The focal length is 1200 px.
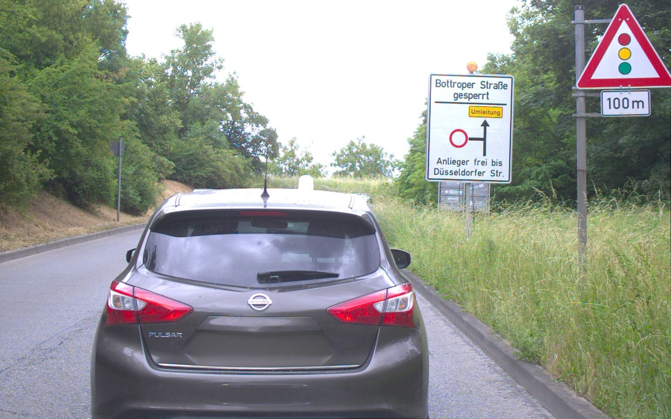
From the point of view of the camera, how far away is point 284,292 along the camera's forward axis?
19.0ft

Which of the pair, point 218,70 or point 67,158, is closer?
point 67,158

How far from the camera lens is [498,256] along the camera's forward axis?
14.3 meters

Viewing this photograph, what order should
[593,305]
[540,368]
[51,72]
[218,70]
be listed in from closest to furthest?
[593,305] < [540,368] < [51,72] < [218,70]

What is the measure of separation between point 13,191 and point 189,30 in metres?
49.3

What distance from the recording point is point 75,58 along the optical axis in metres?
36.1

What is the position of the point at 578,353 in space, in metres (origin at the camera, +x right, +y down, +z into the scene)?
(1.73, 1.04, 8.43)

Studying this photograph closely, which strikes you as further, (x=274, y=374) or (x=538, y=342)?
(x=538, y=342)

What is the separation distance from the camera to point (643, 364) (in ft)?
24.3

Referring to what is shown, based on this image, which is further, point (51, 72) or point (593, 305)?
point (51, 72)

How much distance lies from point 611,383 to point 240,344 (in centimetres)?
291

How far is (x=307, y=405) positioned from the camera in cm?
575

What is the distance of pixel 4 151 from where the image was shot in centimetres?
2870

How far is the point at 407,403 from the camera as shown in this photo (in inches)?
228

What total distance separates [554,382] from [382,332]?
3.44 m

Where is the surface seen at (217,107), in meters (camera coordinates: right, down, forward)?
(-7.53, -6.31, 77.70)

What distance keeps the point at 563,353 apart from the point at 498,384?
3.36 feet

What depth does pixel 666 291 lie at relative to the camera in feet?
24.2

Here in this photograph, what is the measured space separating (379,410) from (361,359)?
272 mm

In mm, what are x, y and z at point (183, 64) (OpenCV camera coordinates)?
(-9584, -8935, 76478)

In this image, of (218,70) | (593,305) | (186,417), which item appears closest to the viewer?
(186,417)

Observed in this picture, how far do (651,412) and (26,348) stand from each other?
654 centimetres

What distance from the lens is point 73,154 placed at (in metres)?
33.7
